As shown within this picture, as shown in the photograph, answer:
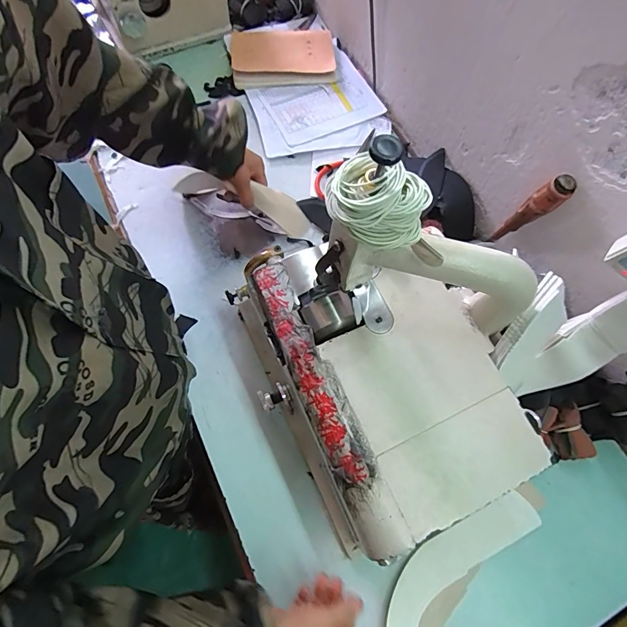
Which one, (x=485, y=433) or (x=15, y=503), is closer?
(x=15, y=503)

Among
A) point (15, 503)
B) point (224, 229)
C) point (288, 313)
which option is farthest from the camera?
point (224, 229)

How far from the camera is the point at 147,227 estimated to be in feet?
2.10

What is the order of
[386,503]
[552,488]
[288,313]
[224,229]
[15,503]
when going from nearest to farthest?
1. [15,503]
2. [386,503]
3. [288,313]
4. [552,488]
5. [224,229]

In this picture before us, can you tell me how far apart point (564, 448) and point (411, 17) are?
0.68 meters

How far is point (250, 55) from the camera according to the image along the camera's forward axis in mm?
778

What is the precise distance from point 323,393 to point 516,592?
36.4 centimetres

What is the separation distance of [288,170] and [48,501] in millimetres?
603

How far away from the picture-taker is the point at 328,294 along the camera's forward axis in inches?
18.57

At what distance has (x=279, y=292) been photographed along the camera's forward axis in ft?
1.53

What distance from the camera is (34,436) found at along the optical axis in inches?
9.74

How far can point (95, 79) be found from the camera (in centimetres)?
40.0

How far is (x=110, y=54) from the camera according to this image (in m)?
0.40

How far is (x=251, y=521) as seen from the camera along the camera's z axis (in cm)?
50.0

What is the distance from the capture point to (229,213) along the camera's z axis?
66.4cm

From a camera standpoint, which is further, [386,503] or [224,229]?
[224,229]

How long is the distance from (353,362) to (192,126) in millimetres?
360

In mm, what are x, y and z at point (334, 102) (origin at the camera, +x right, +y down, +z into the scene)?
(40, -409, 748)

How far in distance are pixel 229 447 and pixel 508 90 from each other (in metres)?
0.60

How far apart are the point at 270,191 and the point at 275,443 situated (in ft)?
1.25

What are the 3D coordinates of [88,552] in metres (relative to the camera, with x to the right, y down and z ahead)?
(-0.225, 0.239, 0.386)

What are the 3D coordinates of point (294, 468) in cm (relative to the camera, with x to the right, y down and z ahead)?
(-2.6, 21.2, 52.7)
